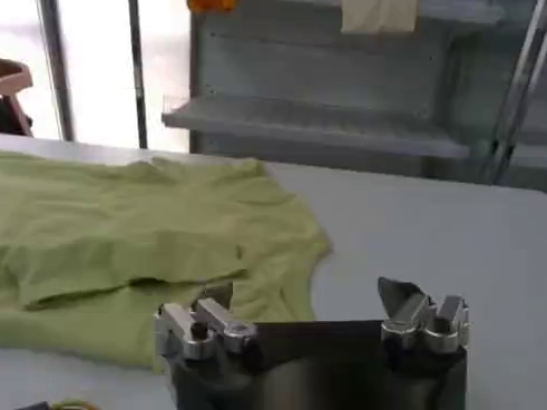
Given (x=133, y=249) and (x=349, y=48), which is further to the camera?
(x=349, y=48)

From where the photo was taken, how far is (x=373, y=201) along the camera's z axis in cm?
46.1

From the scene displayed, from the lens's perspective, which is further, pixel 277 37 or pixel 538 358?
pixel 277 37

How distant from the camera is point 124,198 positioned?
1.365 ft

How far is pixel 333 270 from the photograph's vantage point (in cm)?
31.6

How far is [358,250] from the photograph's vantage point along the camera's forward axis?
0.348 meters

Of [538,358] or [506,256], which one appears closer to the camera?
[538,358]

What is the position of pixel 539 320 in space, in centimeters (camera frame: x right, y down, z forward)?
(20.7, 9.0, 26.9)

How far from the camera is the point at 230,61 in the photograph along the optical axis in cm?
138.5

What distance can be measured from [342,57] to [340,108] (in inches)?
7.05

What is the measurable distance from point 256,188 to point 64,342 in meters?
0.279

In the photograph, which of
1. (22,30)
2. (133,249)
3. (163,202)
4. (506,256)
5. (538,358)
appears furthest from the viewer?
(22,30)

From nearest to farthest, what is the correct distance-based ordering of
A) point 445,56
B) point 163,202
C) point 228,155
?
point 163,202
point 445,56
point 228,155

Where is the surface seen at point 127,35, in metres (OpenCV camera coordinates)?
(-0.615, -0.719, 1.613)

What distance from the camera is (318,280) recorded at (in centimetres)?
30.1

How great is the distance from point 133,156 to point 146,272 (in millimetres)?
308

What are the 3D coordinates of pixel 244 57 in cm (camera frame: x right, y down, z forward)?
(-10.4, -54.0, 137.0)

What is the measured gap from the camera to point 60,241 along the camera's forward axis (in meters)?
0.328

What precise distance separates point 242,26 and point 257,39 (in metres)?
0.069

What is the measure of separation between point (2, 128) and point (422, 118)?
5.414 ft

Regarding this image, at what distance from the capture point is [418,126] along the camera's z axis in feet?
4.049

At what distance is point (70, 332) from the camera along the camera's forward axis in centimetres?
23.2

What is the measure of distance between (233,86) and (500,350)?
133.7 centimetres
